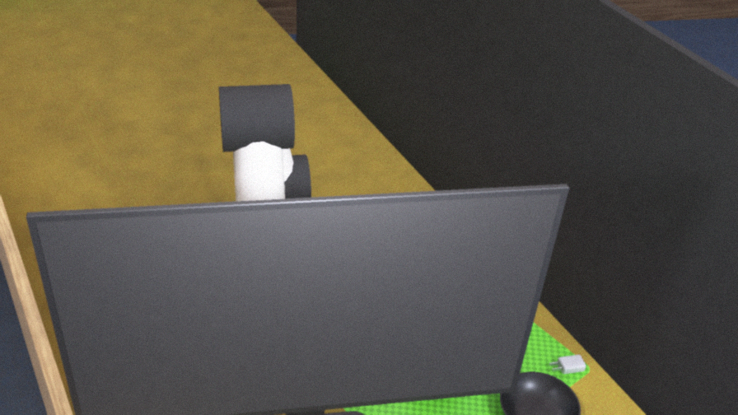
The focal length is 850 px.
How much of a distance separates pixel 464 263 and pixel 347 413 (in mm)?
419

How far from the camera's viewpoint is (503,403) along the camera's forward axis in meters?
1.377

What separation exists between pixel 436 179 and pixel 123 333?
4.698ft

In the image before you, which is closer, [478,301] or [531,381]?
[478,301]

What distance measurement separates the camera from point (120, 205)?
1740 millimetres

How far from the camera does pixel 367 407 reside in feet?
4.531

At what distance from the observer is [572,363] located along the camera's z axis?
145.9 cm

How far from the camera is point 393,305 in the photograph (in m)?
1.092

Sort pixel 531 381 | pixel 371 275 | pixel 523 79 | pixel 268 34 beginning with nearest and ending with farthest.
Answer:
pixel 371 275 < pixel 531 381 < pixel 523 79 < pixel 268 34

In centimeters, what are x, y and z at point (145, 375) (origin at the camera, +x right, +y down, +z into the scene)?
(-29.1, 21.8, 109.9)

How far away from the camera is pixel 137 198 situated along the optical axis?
5.775 ft

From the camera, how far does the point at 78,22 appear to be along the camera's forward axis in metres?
2.340

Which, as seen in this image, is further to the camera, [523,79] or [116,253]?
[523,79]

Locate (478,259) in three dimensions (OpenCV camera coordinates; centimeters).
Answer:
(13.7, 6.6, 106.5)

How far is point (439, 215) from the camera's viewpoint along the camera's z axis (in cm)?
100.7

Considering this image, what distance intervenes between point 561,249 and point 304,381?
0.952 meters

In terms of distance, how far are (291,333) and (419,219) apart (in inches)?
9.30

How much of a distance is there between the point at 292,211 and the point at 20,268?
2.106 feet

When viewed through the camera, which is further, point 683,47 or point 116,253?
point 683,47

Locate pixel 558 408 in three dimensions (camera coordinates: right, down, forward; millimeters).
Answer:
(313, 333, 1396)

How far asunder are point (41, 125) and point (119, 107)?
183 millimetres

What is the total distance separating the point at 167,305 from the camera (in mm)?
1027

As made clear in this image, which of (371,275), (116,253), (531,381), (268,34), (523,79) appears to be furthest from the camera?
(268,34)
